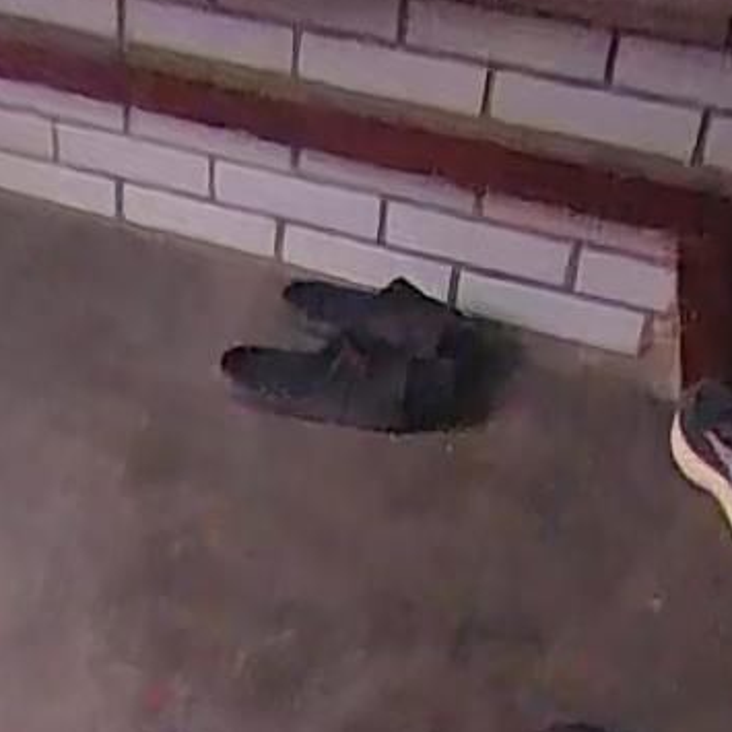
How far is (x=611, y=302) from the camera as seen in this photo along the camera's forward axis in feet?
4.789

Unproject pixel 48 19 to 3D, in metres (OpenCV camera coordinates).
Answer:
(-0.415, -0.452, 1.552)

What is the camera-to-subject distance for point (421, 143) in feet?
4.462

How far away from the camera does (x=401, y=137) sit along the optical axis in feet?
4.473

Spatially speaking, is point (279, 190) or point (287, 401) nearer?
point (287, 401)

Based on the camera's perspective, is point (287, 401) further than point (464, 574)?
Yes

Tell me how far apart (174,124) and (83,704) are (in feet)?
2.466

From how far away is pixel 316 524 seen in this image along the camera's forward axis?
4.006 feet

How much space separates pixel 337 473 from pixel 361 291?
1.136 ft

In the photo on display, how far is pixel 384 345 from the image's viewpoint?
1520mm

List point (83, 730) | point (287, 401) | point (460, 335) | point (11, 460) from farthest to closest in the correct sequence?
point (460, 335), point (287, 401), point (11, 460), point (83, 730)

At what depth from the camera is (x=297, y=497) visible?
1222 mm

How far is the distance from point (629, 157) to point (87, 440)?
2.097ft

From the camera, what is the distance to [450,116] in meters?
1.384

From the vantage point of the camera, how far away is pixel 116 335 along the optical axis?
132.1 cm

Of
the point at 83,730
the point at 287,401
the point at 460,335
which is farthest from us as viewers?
the point at 460,335

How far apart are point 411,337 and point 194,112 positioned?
41.6cm

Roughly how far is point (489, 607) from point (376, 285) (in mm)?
446

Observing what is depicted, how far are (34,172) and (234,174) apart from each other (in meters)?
0.332

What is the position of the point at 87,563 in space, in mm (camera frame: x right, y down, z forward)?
(-266, 189, 1145)

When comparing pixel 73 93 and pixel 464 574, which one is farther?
pixel 73 93

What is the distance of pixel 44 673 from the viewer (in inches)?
40.56

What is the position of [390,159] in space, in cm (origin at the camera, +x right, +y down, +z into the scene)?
(2.9, -24.6, 143.3)
